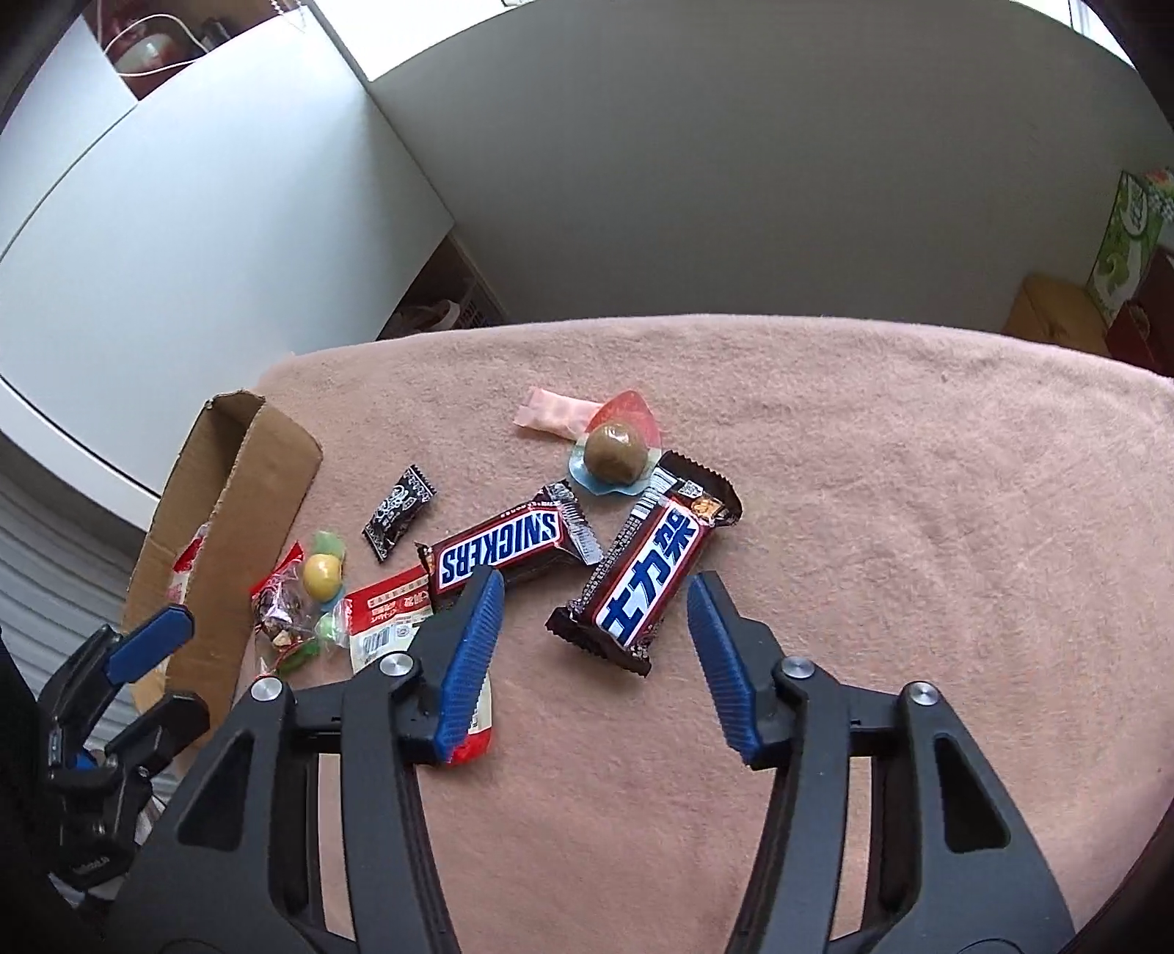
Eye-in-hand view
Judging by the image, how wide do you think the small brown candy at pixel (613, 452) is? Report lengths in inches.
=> 1.0 in.
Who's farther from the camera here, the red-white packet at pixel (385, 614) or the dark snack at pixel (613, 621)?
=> The red-white packet.
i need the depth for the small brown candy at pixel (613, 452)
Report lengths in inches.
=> 7.1 in.
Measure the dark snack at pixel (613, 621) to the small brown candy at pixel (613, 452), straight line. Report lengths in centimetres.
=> 6.8 cm.
